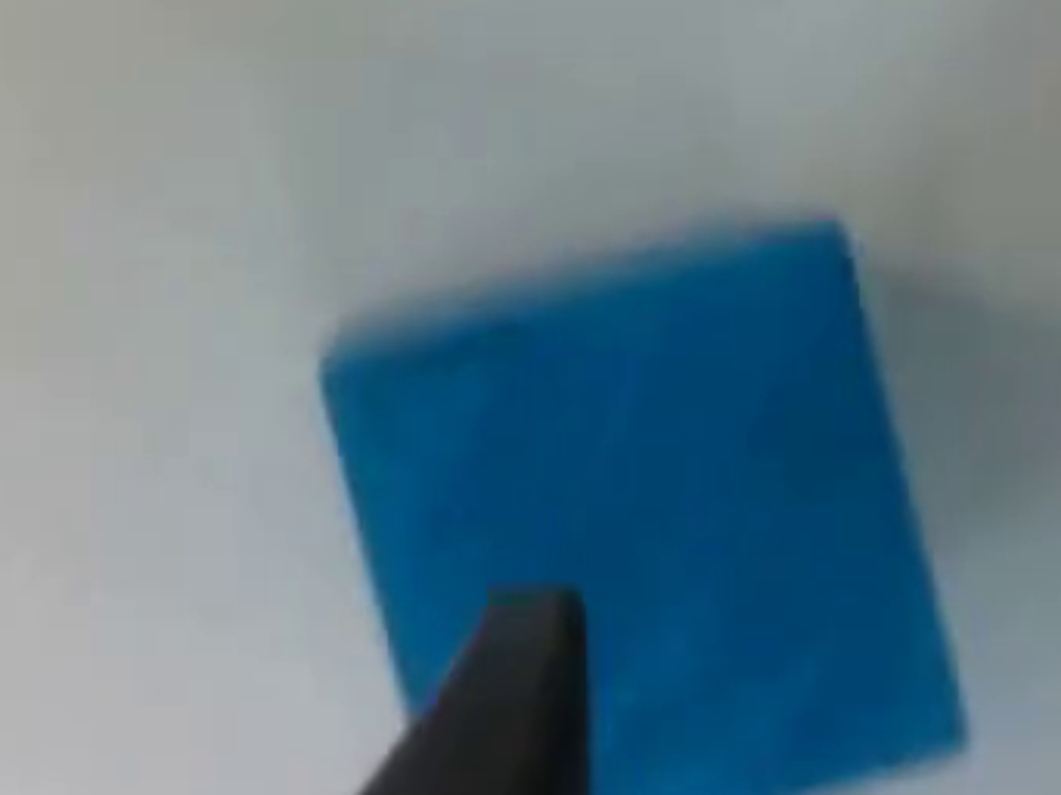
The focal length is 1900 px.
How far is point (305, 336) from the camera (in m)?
0.21
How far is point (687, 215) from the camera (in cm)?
21.9
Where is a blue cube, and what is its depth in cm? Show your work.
Location: (643, 541)
Opposite edges: (384, 620), (906, 482)
Size in the image = √((906 − 384)² + (620 − 482)²) = 540 px
Physical size ≈ 4.9 cm
Depth = focal length × physical size ÷ size in the image = 1900 × 4.9 ÷ 540 = 17.2 cm
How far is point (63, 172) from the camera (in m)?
0.21
